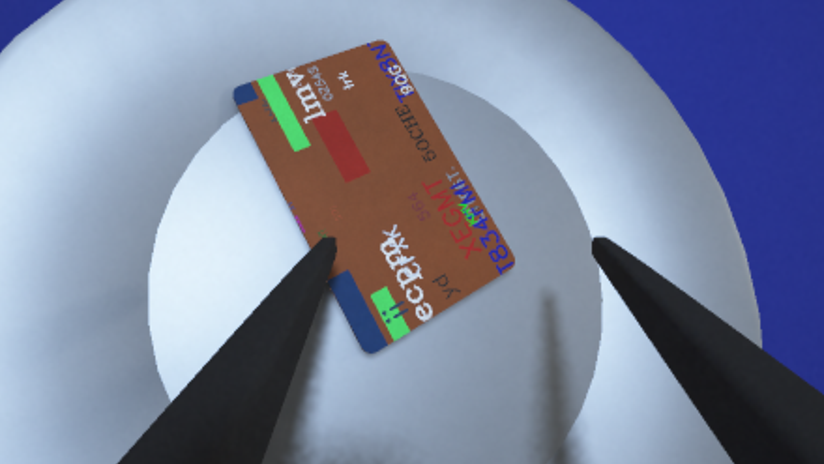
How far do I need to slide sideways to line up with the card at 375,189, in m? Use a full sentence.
Taken left-right from the claw, the card at 375,189 is located 0.024 meters to the left.

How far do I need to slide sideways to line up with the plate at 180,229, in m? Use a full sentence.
Taken left-right from the claw, the plate at 180,229 is located 0.075 meters to the left.

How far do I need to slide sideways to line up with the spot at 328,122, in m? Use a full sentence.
Taken left-right from the claw, the spot at 328,122 is located 0.039 meters to the left.

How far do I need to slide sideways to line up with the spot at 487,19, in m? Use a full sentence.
Taken left-right from the claw, the spot at 487,19 is located 0.013 meters to the right.

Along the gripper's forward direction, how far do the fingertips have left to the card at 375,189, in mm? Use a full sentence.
Depth-wise, along the approach, the card at 375,189 lies in front of the fingers by 29 millimeters.

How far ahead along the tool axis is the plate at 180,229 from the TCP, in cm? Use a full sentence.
The axial distance from the jaws to the plate at 180,229 is 1.1 centimeters.

